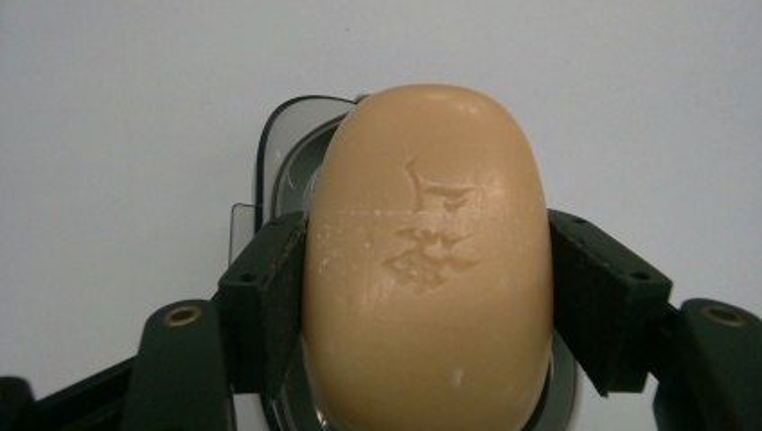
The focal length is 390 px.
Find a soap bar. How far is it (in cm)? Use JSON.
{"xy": [426, 300], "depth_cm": 7.4}
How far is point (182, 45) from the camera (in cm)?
22.9
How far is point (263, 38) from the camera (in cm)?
23.4
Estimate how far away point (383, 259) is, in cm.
7.8
